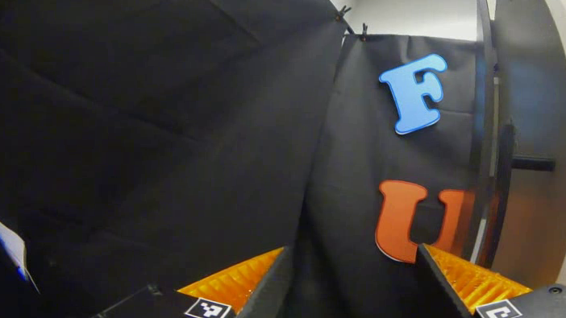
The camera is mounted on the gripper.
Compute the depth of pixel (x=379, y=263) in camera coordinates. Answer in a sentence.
I'd estimate 26.0 in.
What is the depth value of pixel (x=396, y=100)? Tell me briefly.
Roughly 31.5 in.
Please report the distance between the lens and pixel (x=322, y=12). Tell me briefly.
Close to 31.3 in.
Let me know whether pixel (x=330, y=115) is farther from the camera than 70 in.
No.
